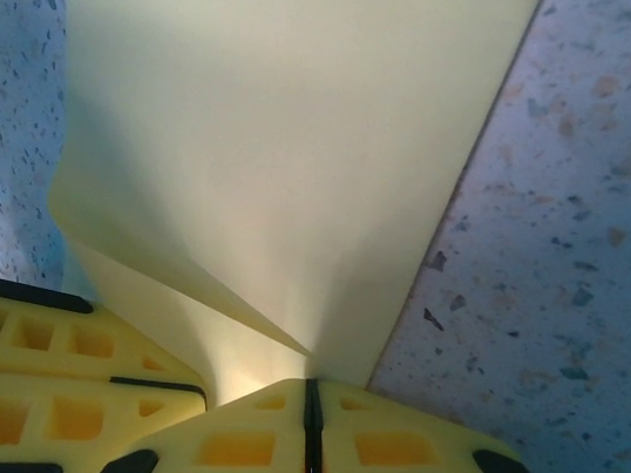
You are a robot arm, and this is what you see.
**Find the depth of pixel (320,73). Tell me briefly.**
Roughly 7.3 centimetres from the viewpoint.

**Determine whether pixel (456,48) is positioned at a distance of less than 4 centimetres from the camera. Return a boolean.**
False

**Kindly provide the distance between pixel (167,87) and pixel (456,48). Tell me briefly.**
Looks like 5.8 centimetres.

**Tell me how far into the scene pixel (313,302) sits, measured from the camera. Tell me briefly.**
Depth: 8.7 centimetres.

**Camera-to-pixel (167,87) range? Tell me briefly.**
9.2 centimetres.

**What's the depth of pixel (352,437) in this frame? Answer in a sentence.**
Pixel (352,437) sits about 6.8 centimetres away.

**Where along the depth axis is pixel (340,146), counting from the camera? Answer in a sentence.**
The depth is 7.5 centimetres.

